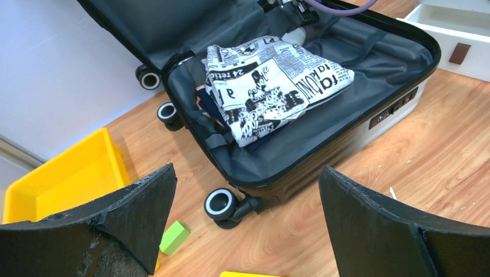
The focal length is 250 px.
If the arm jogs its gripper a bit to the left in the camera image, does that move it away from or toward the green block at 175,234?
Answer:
Toward.
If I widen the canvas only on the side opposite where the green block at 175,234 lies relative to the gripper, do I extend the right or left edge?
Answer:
Right.
